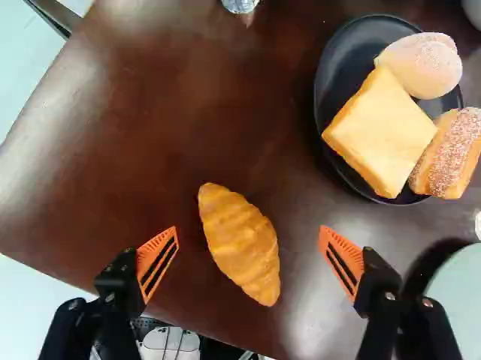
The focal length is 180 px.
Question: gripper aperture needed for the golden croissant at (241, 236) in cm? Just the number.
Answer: 6.5

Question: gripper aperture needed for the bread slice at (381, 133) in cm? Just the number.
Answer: 10.9

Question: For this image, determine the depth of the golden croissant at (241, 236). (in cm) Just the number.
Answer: 16.4

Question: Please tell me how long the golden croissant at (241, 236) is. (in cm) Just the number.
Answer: 12.0

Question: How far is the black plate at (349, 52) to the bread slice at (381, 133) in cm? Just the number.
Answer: 11.7

